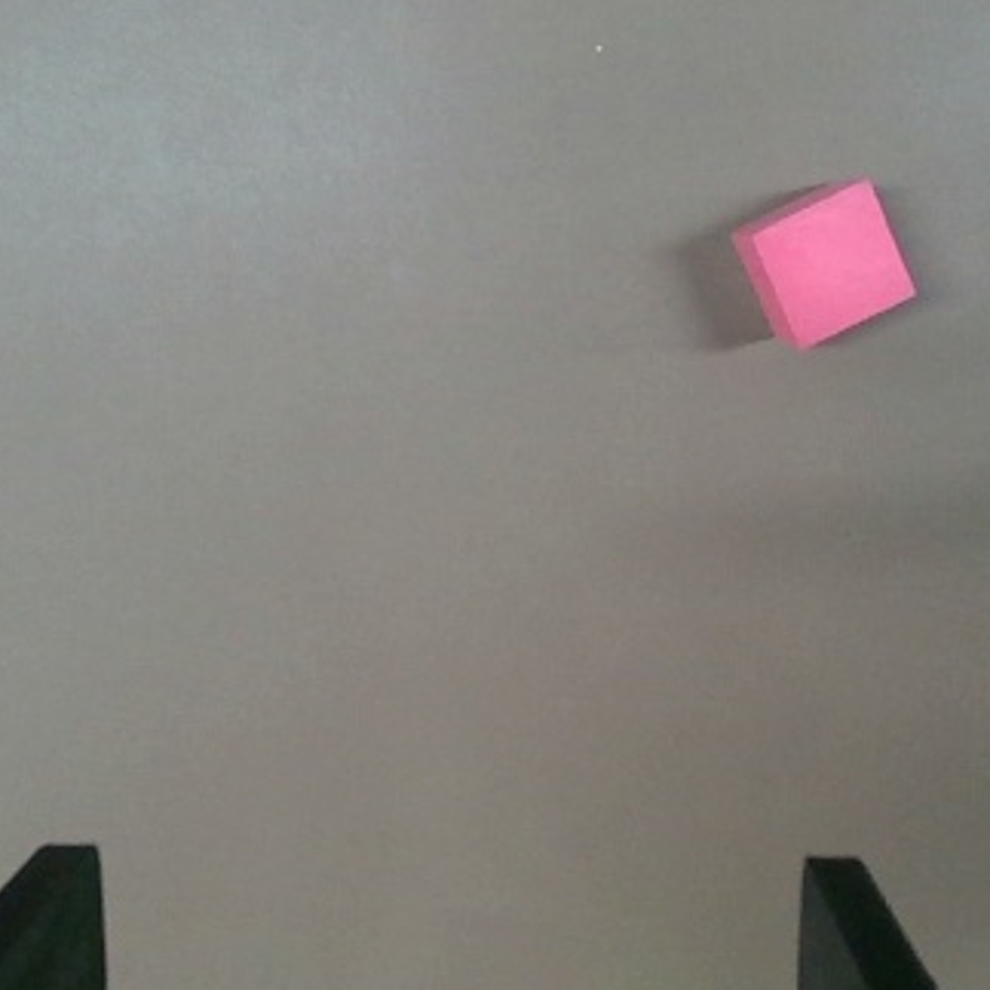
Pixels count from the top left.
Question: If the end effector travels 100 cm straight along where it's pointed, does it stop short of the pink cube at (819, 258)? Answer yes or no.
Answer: No.

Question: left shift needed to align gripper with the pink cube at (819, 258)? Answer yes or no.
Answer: No.

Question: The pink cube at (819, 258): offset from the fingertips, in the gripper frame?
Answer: 14.4 cm right, then 12.7 cm up, then 39.6 cm forward.

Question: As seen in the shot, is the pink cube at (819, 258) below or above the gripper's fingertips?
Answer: Above.

